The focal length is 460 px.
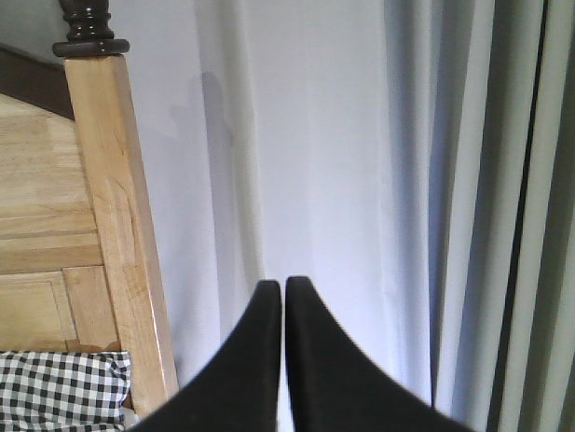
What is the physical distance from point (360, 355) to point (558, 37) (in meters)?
0.86

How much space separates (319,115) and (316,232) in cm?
19.9

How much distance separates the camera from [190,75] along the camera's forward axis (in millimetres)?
738

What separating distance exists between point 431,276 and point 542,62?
16.98 inches

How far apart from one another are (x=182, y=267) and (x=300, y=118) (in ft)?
1.10

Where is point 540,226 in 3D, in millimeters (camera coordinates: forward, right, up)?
(876, 469, -18)

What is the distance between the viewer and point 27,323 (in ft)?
2.38

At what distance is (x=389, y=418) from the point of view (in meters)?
0.06

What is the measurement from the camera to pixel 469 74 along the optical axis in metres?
0.78

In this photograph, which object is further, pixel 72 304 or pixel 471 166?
pixel 471 166

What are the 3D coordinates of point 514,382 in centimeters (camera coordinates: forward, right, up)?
(99.6, 47.3, -34.4)

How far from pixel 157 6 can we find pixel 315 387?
29.40 inches

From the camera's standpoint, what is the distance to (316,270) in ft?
2.67

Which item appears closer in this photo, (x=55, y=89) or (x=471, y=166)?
(x=55, y=89)

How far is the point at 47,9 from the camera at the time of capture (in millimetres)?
704

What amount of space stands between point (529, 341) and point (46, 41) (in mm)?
1053

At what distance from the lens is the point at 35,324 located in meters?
0.73

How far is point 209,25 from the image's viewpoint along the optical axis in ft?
2.32

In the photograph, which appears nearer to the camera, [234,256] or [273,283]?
[273,283]

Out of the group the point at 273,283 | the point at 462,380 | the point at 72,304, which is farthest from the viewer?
the point at 462,380

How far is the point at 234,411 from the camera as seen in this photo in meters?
0.07

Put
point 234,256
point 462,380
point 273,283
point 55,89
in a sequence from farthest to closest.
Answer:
1. point 462,380
2. point 234,256
3. point 55,89
4. point 273,283

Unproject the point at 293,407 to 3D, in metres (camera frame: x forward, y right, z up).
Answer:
(0.114, 0.001, -0.046)
